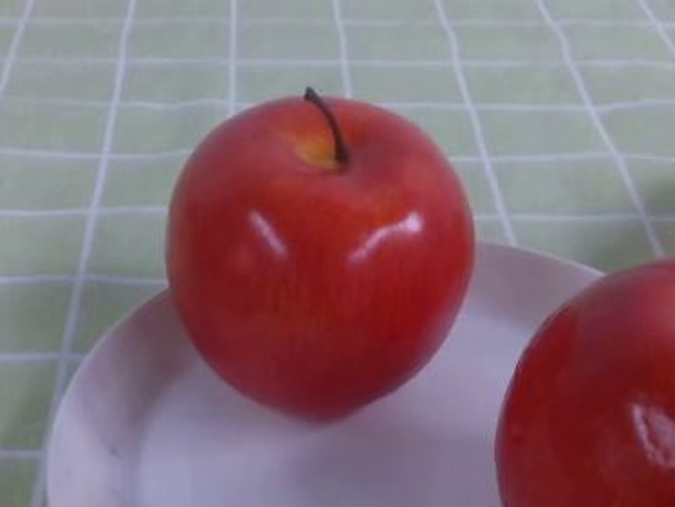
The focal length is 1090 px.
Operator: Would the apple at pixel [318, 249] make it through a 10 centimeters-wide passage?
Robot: yes
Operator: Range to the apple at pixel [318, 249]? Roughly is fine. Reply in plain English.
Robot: Roughly 25 centimeters.
